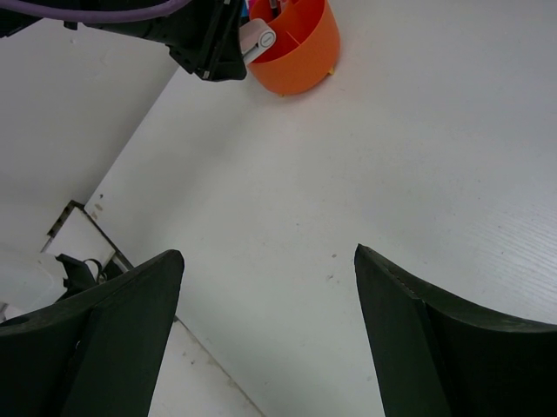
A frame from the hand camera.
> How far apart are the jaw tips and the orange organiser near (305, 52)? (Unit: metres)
About 0.395 metres straight-line.
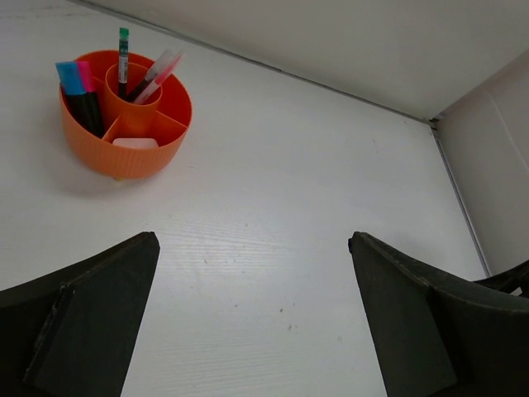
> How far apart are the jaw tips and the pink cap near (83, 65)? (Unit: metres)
About 0.327 metres straight-line.
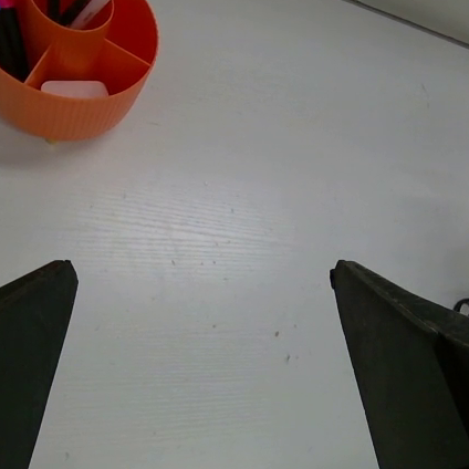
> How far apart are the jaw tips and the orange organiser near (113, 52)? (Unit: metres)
About 0.267 metres straight-line.
